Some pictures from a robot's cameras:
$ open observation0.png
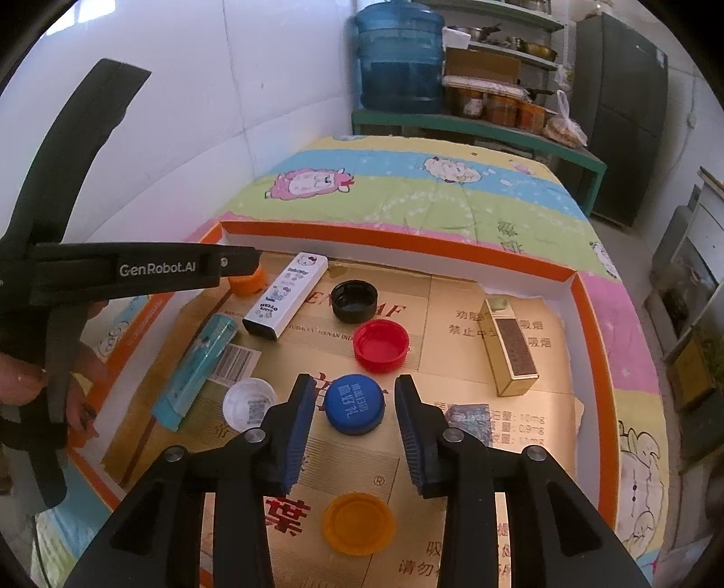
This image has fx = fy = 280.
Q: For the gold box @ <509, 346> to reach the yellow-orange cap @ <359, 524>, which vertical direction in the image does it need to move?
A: Down
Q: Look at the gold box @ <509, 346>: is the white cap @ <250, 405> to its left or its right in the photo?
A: Left
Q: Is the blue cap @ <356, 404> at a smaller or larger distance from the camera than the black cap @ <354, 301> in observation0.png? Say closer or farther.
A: Closer
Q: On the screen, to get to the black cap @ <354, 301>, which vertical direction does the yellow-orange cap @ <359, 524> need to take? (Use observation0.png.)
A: Up
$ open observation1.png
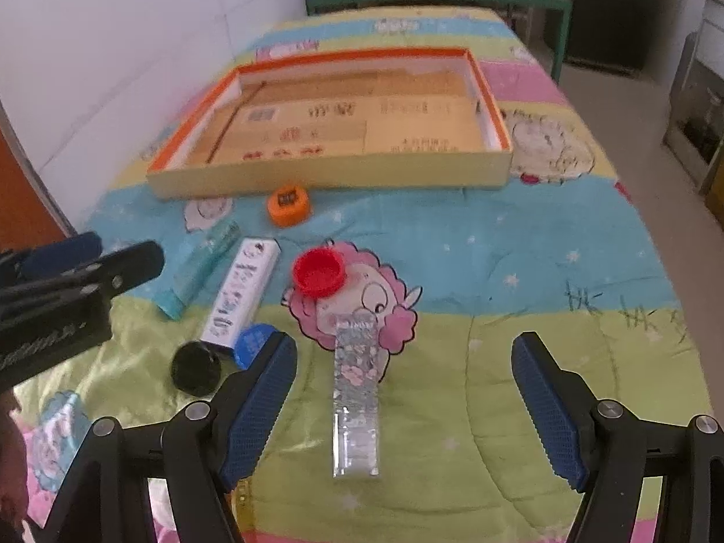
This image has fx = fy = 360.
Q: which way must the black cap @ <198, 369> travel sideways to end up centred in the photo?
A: Right
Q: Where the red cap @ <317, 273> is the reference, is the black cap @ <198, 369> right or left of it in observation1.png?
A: Left
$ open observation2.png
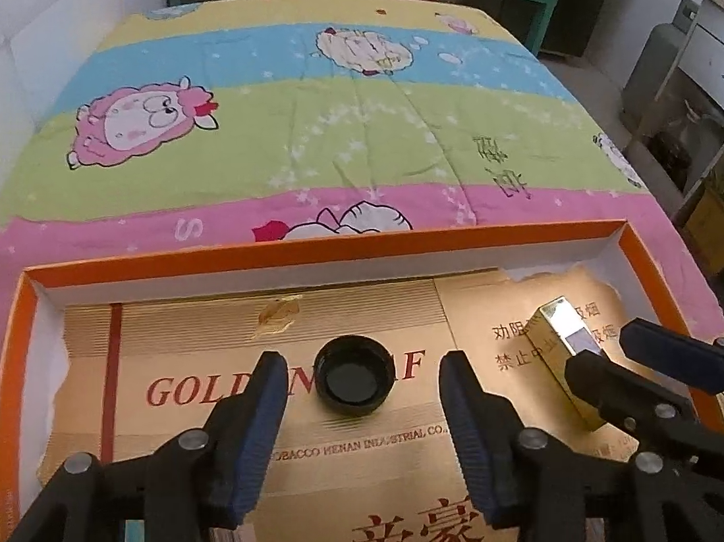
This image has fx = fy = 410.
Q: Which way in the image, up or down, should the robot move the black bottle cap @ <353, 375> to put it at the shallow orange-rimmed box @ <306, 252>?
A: Up
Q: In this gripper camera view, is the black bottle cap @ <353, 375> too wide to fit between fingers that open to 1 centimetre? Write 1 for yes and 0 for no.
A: 1
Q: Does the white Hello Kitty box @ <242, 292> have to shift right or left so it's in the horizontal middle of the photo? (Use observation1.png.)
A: Right
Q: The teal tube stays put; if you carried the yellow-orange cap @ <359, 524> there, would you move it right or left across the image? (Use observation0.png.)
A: Left
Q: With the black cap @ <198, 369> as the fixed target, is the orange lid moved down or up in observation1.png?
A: Down
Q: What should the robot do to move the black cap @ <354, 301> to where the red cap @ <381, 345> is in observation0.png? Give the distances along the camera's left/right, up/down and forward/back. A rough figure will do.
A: Right: 2 centimetres, then down: 3 centimetres, then back: 3 centimetres
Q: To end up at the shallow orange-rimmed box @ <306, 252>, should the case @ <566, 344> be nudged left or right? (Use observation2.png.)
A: Left
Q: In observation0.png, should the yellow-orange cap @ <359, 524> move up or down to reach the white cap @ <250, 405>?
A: Up
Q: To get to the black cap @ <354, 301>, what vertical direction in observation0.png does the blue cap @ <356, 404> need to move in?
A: Up
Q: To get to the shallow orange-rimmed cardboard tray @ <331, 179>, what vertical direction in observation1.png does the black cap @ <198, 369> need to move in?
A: Up
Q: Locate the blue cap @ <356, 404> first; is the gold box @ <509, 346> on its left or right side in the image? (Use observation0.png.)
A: Right
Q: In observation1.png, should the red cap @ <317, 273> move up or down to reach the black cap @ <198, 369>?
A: Down
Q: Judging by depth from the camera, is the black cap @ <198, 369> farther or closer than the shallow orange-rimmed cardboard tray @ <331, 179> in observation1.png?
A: Closer
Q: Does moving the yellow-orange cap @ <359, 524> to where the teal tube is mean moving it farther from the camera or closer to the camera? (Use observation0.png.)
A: Farther
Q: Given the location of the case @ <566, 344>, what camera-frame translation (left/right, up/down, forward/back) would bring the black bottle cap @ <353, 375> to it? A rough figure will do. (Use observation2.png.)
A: Right: 9 centimetres, then up: 1 centimetre, then forward: 0 centimetres
